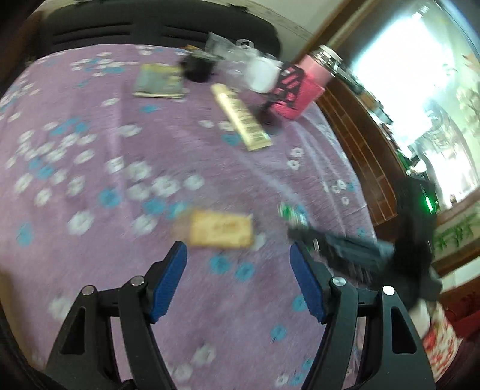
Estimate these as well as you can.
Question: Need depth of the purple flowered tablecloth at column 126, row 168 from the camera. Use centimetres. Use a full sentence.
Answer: Looking through the camera, the purple flowered tablecloth at column 126, row 168 is about 17.2 centimetres away.

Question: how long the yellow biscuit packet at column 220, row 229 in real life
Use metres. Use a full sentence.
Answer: The actual length of the yellow biscuit packet at column 220, row 229 is close to 0.084 metres.

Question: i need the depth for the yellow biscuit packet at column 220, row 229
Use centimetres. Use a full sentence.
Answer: The camera sees the yellow biscuit packet at column 220, row 229 at a depth of 17.5 centimetres.

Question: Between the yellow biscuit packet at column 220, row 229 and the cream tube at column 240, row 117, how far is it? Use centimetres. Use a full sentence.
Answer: A string stretched from the cream tube at column 240, row 117 to the yellow biscuit packet at column 220, row 229 would measure 18.2 centimetres.

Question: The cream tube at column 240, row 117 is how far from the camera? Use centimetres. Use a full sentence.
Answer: The distance between the lens and the cream tube at column 240, row 117 is 26.7 centimetres.

